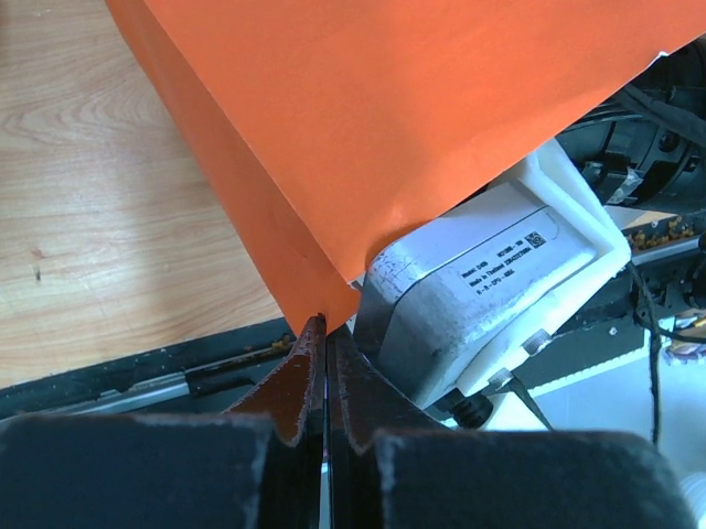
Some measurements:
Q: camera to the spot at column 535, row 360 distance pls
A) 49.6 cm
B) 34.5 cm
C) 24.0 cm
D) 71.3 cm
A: A
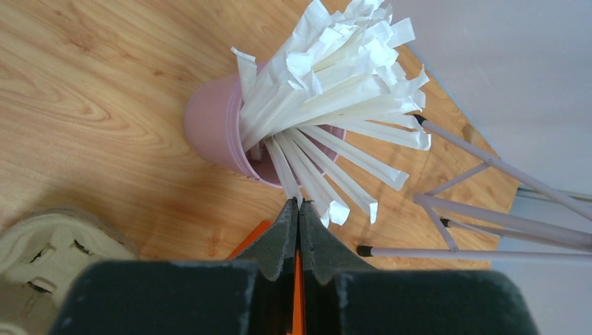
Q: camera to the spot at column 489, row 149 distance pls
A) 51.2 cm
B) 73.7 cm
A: B
